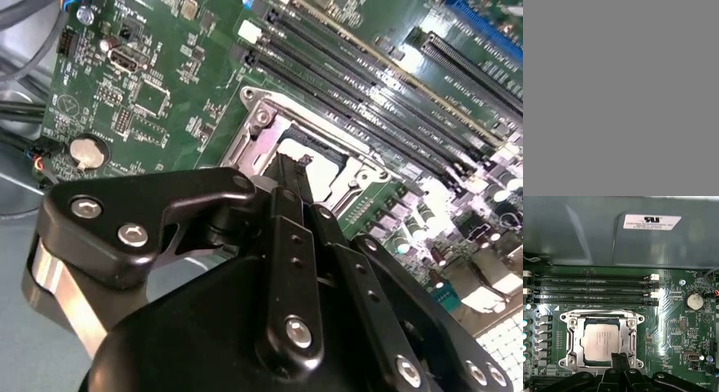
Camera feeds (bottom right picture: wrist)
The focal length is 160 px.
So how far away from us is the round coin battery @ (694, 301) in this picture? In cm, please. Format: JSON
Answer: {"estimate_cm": 20.3}
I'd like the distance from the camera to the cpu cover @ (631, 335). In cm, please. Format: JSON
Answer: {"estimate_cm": 19.3}
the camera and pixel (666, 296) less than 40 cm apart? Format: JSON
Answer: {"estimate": true}
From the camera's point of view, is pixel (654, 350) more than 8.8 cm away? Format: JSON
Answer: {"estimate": true}
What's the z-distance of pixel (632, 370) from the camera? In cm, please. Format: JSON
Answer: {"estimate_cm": 11.8}
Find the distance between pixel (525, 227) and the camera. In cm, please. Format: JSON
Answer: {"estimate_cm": 10.5}
